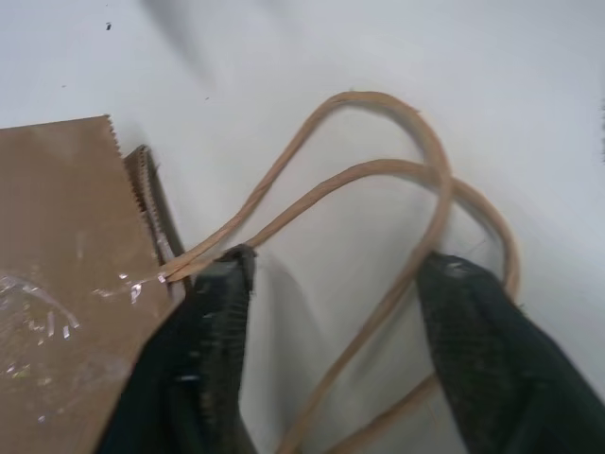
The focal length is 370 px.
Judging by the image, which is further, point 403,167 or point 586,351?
point 403,167

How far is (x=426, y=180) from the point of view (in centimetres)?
9.9

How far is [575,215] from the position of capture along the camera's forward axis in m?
0.08

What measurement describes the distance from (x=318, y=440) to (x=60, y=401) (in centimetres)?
8.3

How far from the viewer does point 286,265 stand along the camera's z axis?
0.385ft

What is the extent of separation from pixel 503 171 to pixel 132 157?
13.8cm

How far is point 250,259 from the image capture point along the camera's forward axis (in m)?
0.11

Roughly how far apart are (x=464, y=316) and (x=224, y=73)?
4.75 inches

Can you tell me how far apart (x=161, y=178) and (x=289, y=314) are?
0.267 feet

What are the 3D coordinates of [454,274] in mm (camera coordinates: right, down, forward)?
(36, 10, 87)

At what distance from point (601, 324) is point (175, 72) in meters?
0.17

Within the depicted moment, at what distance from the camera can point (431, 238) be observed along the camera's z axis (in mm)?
94

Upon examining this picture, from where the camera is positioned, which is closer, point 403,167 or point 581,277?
point 581,277

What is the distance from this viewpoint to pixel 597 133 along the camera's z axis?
0.08 metres

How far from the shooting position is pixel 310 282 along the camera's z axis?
0.368 feet

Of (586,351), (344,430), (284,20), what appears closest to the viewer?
(586,351)

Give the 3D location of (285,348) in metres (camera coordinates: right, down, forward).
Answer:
(-0.005, 0.035, 0.112)

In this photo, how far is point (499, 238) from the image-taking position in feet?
0.29

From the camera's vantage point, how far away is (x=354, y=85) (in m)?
0.11

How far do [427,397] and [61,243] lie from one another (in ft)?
0.41

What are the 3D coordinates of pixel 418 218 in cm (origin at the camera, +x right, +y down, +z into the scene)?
(3.1, -0.3, 9.9)

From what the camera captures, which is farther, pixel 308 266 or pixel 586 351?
pixel 308 266

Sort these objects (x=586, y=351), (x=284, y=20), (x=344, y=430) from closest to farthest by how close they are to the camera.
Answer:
(x=586, y=351) < (x=344, y=430) < (x=284, y=20)
